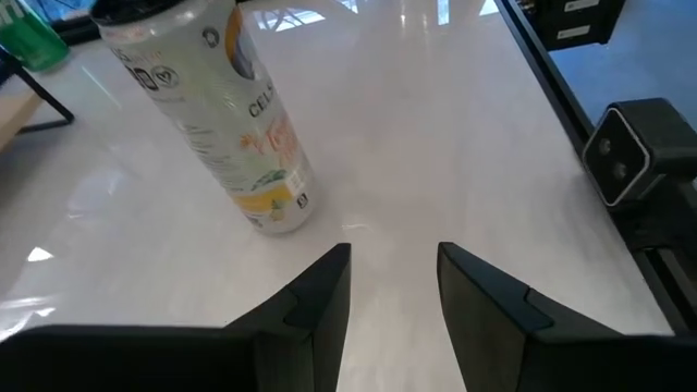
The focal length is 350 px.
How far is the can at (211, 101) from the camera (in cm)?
16.4
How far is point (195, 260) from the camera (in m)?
0.258
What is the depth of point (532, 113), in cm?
27.1
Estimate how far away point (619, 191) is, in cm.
19.3
